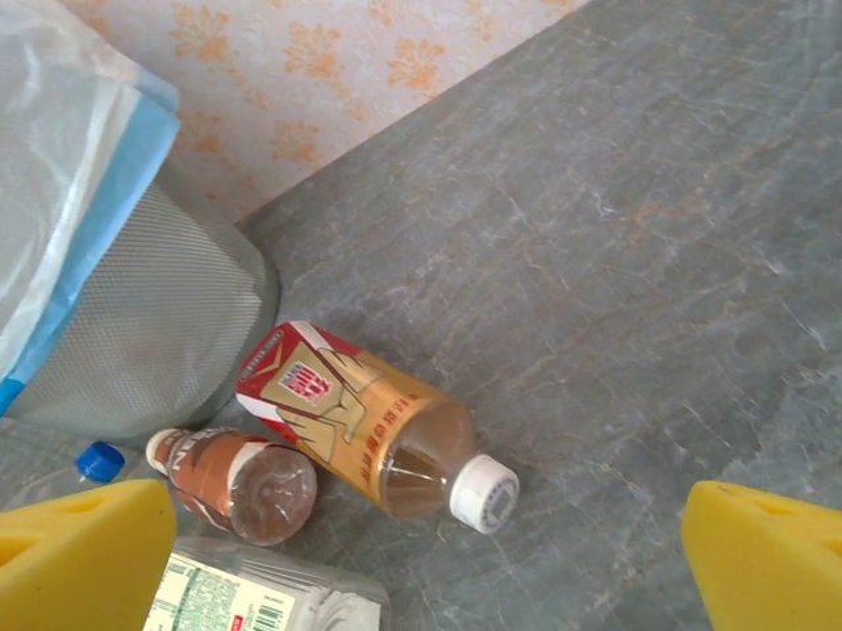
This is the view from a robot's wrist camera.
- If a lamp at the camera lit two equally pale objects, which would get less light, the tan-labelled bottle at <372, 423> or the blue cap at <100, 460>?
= the blue cap
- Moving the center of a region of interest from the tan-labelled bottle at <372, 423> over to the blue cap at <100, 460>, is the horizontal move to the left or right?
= left
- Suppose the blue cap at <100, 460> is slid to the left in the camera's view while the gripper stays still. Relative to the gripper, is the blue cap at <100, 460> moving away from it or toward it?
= away from it
